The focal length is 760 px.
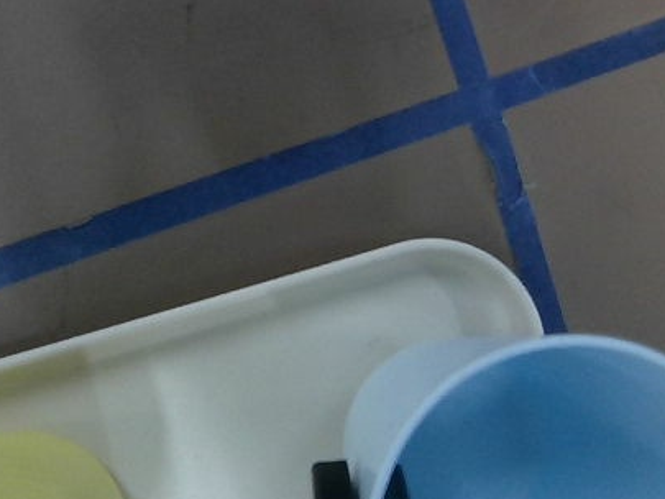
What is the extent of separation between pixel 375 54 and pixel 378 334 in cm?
8.0

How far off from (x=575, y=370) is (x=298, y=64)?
0.108 metres

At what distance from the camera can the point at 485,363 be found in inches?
5.75

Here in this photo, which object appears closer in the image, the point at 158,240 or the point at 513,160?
the point at 158,240

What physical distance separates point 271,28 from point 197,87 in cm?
2.6

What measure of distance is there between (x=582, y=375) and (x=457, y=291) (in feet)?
0.183

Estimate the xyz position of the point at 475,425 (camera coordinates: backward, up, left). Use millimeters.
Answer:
(-210, -48, -39)

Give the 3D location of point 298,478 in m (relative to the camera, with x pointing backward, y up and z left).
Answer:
(-0.220, -0.066, 0.010)

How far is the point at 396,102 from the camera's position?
219 mm

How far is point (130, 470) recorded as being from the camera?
209mm

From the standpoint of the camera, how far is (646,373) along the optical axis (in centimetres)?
15.4

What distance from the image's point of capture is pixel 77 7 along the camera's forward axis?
0.648 ft

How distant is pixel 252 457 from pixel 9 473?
2.76 inches

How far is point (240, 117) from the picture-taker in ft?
0.688

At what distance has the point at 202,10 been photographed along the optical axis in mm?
205

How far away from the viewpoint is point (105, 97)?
0.201 meters

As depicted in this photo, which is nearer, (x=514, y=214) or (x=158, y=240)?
(x=158, y=240)

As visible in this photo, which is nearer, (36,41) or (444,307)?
(36,41)

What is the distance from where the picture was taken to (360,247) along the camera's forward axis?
22.1 centimetres

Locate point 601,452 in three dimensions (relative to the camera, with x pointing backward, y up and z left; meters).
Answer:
(-0.179, -0.047, -0.062)

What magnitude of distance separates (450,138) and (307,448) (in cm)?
9.9
